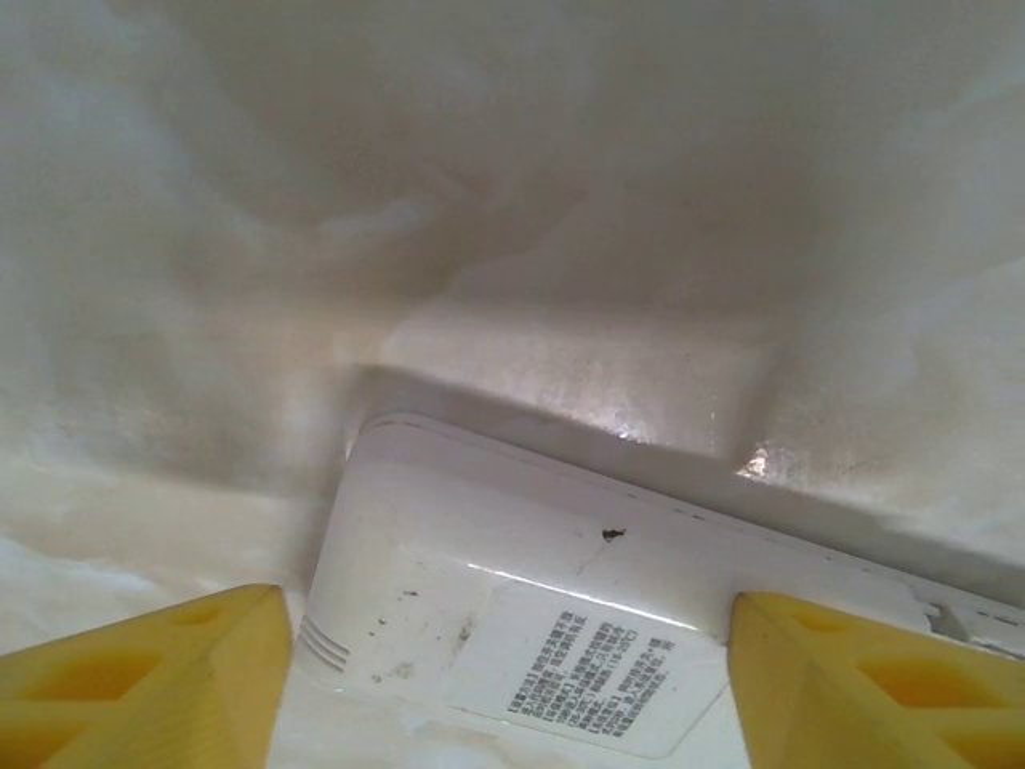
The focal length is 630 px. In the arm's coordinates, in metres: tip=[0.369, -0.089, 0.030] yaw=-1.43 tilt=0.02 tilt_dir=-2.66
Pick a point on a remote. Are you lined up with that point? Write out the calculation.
Remote: pixel (481, 577)
Going straight down, the gripper lands at: (507, 614)
Gap right in the picture ≈ -0.004 m
Gap up in the picture ≈ 0.007 m
Picture right, in the arm's axes = (cos(yaw), sin(yaw)) = (cos(-1.43), sin(-1.43)) = (0.140, -0.990)
Picture up, in the arm's axes = (-sin(yaw), cos(yaw)) = (0.990, 0.140)
Move = gap right * picture right + gap up * picture up = -0.004 * (0.140, -0.990) + 0.007 * (0.990, 0.140) = (0.006, 0.005) m
Goal = tip + move = (0.369, -0.089) + (0.006, 0.005) = (0.375, -0.084) m
Distance to move = sqrt(0.006^2 + 0.005^2) = 0.008 m
Lined up (within 0.02 m)? 0.008 < 0.02, so yes
